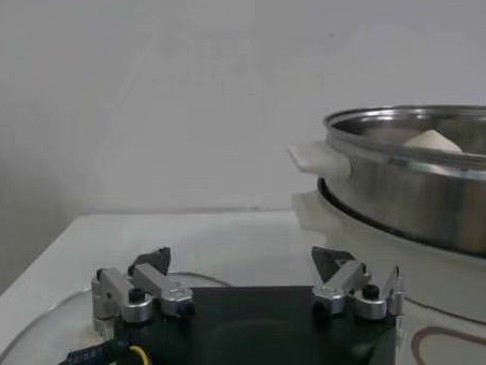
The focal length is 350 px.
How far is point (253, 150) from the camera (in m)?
0.676
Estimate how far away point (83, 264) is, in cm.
53.2
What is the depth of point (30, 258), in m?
0.752
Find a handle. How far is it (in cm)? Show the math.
Location: (318, 159)
Edge pixels: (291, 156), (349, 161)
Span in the image = √((349 - 291)² + (161 - 156)²) = 58 px
Physical span ≈ 5.6 cm
Depth = focal length × physical span / span in the image = 350 × 5.6 / 58 = 33.8 cm
